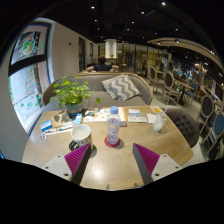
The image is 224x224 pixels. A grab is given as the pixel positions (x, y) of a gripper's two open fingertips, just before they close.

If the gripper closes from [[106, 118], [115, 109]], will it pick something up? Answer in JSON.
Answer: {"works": true}

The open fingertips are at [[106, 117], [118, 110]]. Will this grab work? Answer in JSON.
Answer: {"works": true}

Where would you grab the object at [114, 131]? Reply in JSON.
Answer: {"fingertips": [[106, 115], [121, 114]]}

